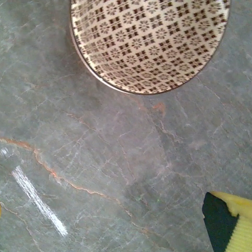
<question>Does reaching the brown-patterned bowl at (150, 42) mean moving the hand left or right?
(a) right (b) left</question>
<answer>a</answer>
<question>Along the direction of approach, how far does the brown-patterned bowl at (150, 42) lie ahead of the tips?
(a) 0.144 m (b) 0.070 m</question>
<answer>a</answer>
